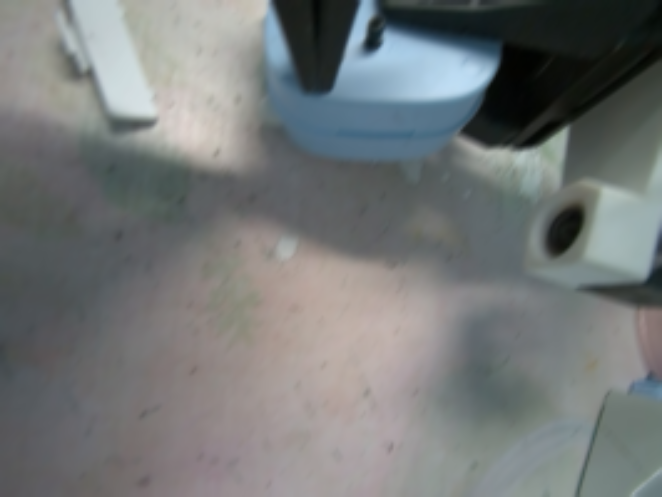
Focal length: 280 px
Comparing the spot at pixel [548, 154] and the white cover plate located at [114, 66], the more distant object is the spot at pixel [548, 154].
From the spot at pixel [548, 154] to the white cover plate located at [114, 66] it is 35.0cm.
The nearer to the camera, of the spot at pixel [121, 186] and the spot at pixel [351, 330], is the spot at pixel [121, 186].
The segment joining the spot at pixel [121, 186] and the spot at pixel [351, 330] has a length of 10.9cm.
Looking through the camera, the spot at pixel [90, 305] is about 8.9cm away.
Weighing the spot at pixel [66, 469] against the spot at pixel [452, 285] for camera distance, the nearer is the spot at pixel [66, 469].
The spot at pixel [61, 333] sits 8.4cm from the camera.
